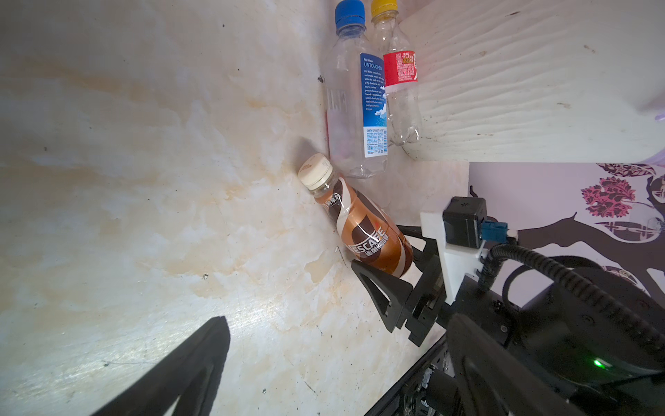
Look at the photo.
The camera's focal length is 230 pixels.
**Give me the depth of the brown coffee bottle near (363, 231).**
9.5 inches.

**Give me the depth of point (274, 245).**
8.6 inches.

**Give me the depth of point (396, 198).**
14.7 inches.

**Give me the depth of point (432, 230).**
8.0 inches.

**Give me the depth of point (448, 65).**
10.7 inches.

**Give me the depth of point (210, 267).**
7.0 inches.

